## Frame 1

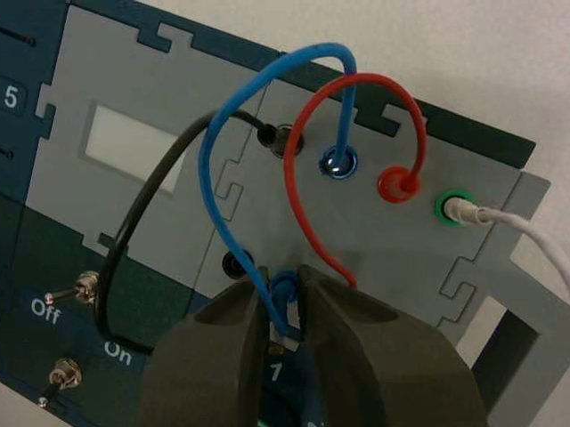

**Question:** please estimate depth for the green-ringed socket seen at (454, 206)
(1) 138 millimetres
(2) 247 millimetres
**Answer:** 1

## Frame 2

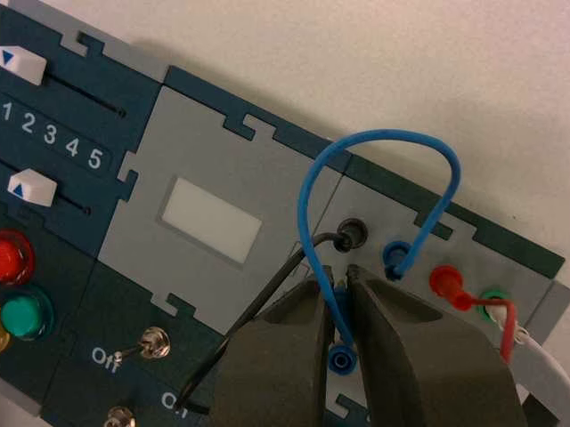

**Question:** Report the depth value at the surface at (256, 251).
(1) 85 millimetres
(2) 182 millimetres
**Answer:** 2

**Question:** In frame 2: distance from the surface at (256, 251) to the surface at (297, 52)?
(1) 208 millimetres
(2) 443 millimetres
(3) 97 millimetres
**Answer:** 3

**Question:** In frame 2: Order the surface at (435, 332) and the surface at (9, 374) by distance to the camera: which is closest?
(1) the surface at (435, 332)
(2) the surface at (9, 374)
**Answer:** 1

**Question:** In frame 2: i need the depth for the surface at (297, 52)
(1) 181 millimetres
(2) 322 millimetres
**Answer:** 1

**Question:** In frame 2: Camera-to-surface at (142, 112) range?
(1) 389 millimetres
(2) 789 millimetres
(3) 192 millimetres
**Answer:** 3

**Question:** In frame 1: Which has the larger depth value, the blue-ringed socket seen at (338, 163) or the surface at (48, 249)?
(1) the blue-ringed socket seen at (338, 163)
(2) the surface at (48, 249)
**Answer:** 2

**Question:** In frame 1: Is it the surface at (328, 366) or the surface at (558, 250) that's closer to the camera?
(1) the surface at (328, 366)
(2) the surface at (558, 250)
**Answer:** 1

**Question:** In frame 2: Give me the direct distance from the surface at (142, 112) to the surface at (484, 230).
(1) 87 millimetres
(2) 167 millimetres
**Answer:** 2

